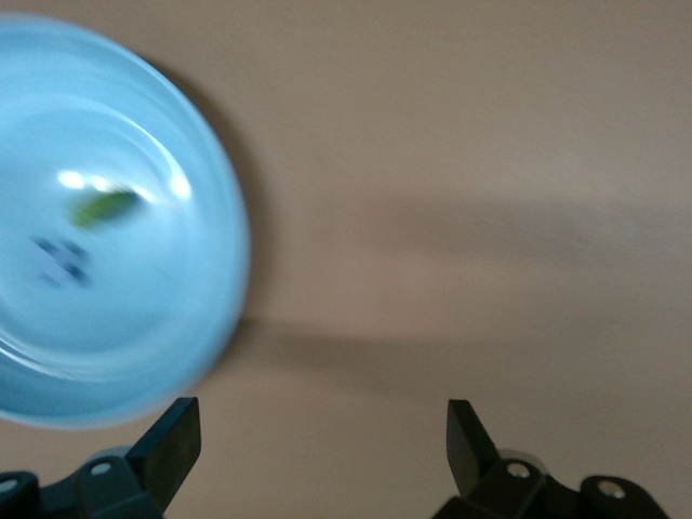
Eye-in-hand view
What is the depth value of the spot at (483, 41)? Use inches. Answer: It's 8.3 inches away.
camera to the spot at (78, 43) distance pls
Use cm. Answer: I'd estimate 19.2 centimetres.
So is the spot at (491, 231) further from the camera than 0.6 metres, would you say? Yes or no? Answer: no
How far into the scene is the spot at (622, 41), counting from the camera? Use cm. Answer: That's 21.2 centimetres.
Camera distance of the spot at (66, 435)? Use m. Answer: It's 0.248 metres away.
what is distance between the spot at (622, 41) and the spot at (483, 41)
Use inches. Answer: 2.8 inches
